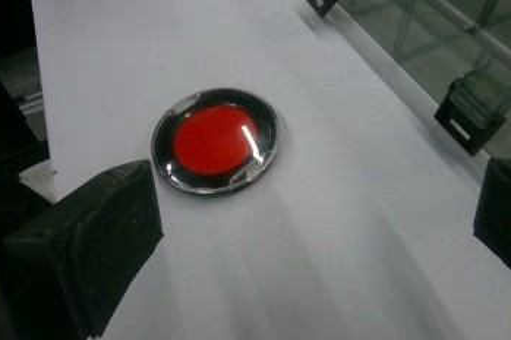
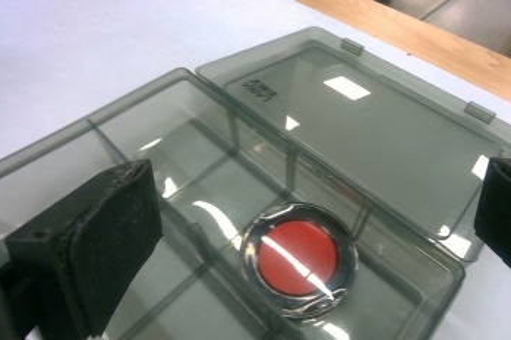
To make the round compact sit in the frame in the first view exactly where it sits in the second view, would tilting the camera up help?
yes
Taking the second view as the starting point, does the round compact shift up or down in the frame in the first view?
up
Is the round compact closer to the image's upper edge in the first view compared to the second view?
yes
